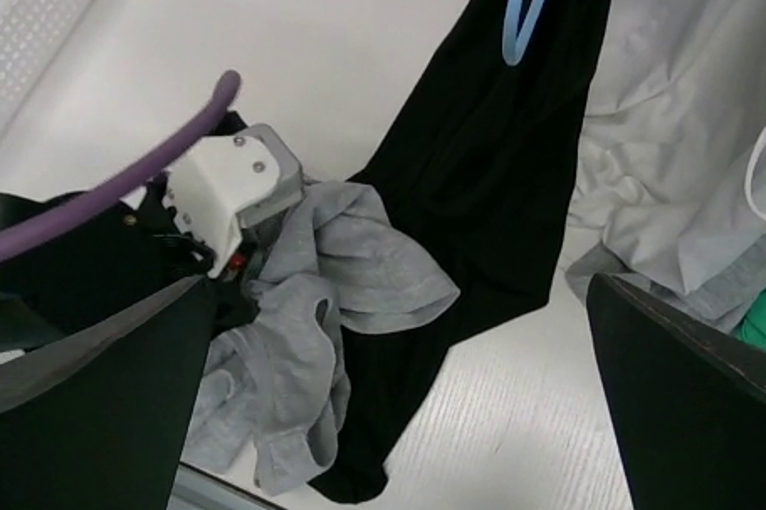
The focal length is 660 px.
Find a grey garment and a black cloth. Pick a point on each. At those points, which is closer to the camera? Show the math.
Grey garment: pixel (340, 269), depth ~ 46.1 cm
Black cloth: pixel (474, 165), depth ~ 41.3 cm
Compare the depths: 41.3 < 46.1
Closer to the camera: black cloth
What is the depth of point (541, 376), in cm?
45.7
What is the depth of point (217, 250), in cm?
32.8
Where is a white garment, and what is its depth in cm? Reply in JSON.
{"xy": [728, 104], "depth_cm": 45.6}
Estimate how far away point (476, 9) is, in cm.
51.3
